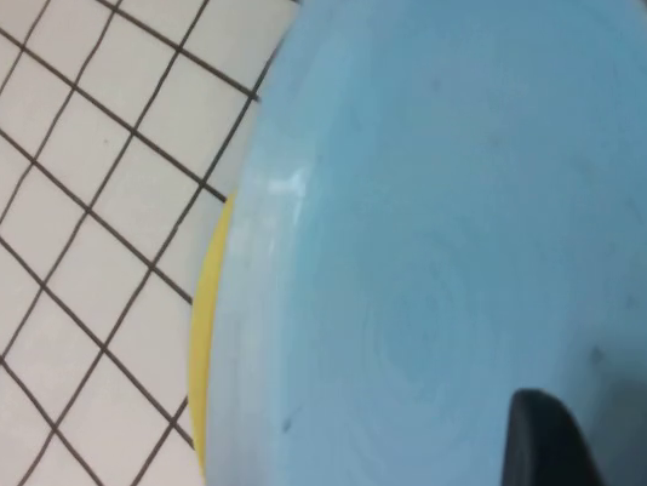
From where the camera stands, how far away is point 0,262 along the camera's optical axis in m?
0.369

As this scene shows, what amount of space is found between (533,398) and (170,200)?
22.6 cm

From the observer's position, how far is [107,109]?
33.9 centimetres

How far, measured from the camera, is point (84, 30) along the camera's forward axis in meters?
0.353

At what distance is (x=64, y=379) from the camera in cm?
33.7

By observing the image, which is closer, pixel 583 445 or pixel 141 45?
pixel 583 445

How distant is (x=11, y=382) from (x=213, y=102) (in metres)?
0.169

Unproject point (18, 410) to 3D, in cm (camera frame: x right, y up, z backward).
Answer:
(-14.3, -7.9, -34.8)

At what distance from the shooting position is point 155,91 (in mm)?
325

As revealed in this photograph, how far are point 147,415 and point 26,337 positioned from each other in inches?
3.34

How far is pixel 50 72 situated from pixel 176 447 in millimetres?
194

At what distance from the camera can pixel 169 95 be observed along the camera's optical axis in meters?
0.320

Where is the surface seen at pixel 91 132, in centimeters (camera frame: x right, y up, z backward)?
(-10.8, 5.1, -34.2)

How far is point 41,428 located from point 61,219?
0.097 meters

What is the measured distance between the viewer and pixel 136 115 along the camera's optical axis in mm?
328

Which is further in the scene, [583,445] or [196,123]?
[196,123]

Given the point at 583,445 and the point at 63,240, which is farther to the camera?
the point at 63,240

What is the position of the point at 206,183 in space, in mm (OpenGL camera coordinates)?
(-49, 25, -304)

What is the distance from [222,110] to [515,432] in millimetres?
228

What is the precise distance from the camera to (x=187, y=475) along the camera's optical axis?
0.296 metres

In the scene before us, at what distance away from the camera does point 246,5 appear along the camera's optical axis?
30.5 centimetres
